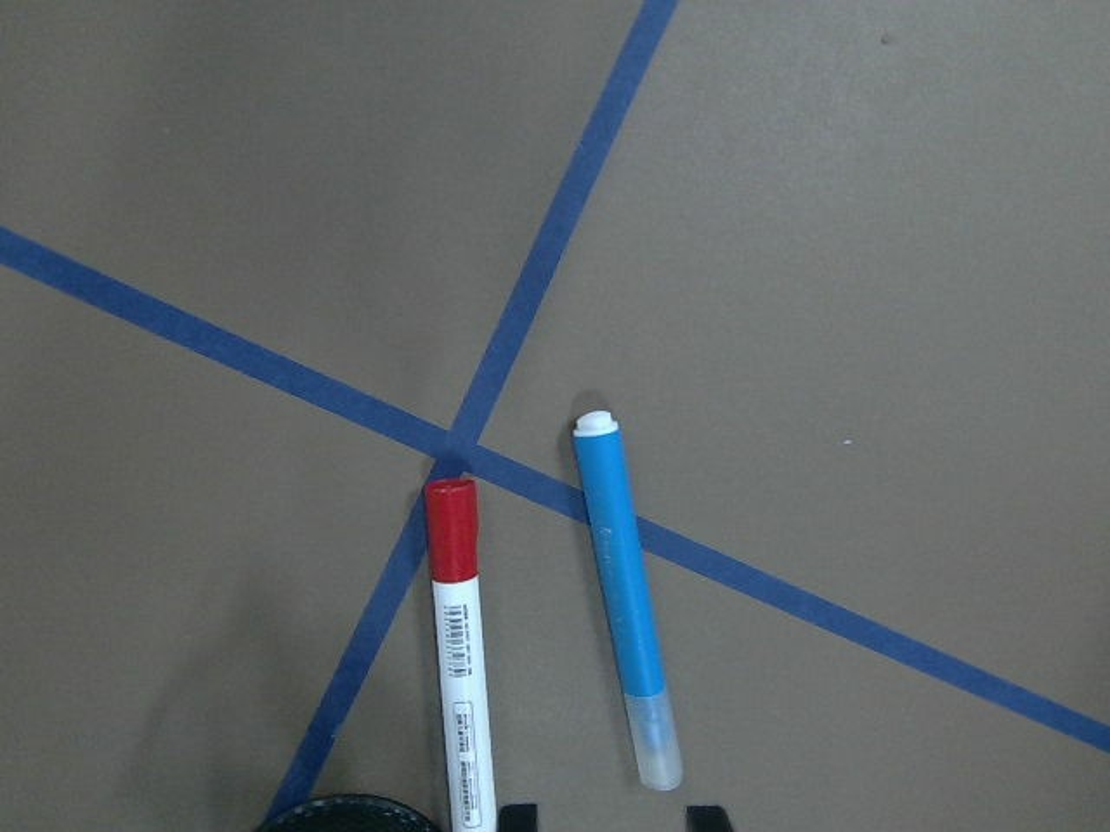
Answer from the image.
How much distance separates the camera from the blue pen (cm)? Roughly is fine. Return JSON.
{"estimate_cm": 26}

How long is it, the blue pen (cm)? Roughly is fine. Return JSON.
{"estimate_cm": 13}

